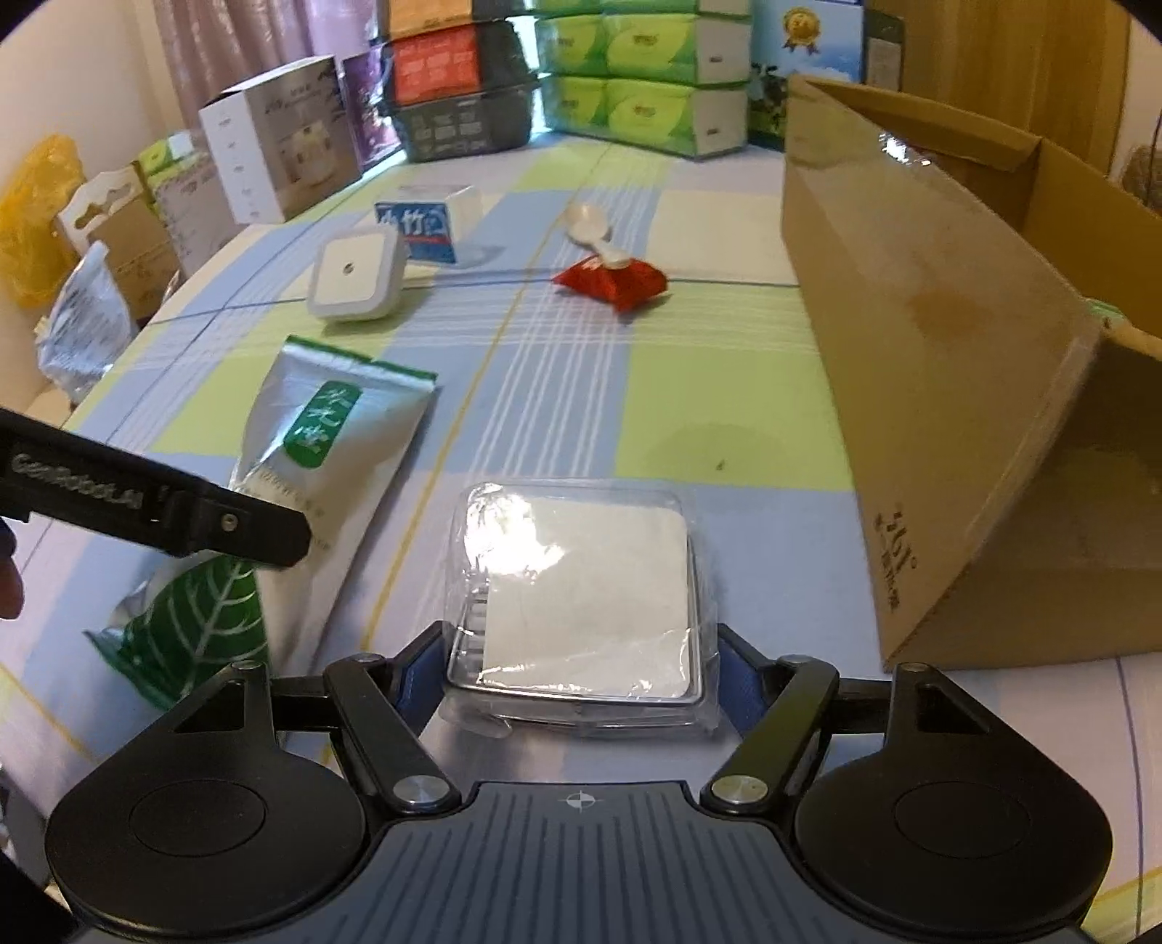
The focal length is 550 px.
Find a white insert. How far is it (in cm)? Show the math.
Location: (582, 588)
Edge pixels: (488, 594), (689, 603)
Size in pixels = √((689 - 488)² + (603 - 594)²) = 201 px
Actual size ≈ 4.9 cm
Depth = focal length × actual size / size in pixels = 550 × 4.9 / 201 = 13.4 cm
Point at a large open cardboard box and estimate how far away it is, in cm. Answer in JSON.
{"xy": [943, 327], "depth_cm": 11.4}
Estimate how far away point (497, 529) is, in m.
0.138
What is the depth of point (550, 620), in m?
0.127
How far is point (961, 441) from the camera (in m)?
0.109
